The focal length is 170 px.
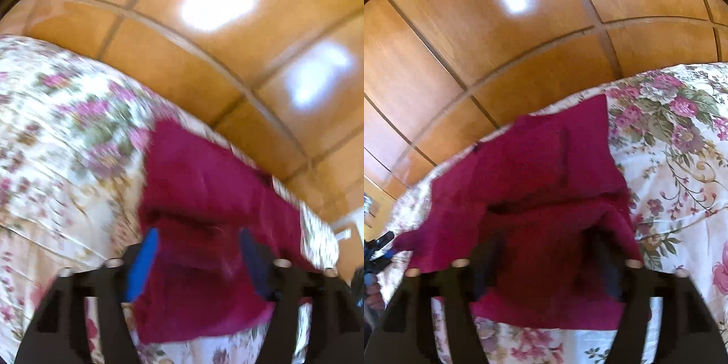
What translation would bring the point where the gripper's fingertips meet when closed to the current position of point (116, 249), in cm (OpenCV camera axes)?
(-8.1, 2.9, 2.9)

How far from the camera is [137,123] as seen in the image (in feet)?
0.88

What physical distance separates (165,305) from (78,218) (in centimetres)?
12.1

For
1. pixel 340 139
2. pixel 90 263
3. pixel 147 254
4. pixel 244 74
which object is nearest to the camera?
pixel 147 254

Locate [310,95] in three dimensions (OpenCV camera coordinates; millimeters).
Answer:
(364, -260, 349)

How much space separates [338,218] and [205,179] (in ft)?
4.04

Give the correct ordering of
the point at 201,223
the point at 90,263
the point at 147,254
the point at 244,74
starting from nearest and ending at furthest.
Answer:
the point at 147,254
the point at 90,263
the point at 201,223
the point at 244,74

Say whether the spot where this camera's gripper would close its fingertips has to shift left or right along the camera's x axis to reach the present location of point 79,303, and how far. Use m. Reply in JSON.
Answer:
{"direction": "left", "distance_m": 0.060}

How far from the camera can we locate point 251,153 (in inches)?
21.44

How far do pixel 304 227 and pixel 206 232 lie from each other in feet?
1.75

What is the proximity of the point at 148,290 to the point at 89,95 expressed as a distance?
0.29 metres

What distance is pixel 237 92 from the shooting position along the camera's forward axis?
402mm

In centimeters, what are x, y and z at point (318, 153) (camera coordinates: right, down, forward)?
(50.9, -11.2, 49.3)

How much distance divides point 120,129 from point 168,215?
147 millimetres

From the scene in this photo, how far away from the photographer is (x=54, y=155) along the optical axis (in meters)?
0.16

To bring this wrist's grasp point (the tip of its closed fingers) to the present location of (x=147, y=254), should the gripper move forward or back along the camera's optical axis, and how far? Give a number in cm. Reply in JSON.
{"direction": "back", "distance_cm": 3.8}

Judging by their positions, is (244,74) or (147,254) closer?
(147,254)

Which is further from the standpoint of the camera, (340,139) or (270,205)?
(340,139)

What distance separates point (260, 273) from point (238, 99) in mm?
455

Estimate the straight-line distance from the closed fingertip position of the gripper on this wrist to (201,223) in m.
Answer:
0.09

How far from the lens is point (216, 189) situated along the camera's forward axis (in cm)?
25.4

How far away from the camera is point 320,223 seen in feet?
2.34

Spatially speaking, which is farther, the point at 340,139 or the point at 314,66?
the point at 340,139

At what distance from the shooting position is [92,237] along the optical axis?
149 mm

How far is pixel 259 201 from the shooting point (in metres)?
0.30

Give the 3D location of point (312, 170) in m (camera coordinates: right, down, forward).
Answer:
(0.528, -0.054, 0.556)

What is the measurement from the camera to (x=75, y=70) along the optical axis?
0.769 feet
